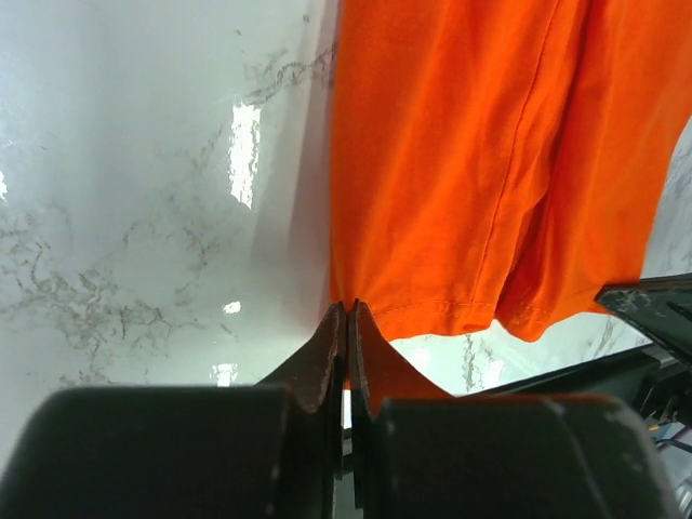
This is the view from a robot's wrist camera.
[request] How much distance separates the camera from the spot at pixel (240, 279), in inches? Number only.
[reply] 5.7
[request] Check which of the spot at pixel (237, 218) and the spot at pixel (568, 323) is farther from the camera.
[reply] spot at pixel (568, 323)
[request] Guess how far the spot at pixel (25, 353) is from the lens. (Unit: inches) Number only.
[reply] 4.7
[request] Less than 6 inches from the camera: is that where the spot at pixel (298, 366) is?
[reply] Yes
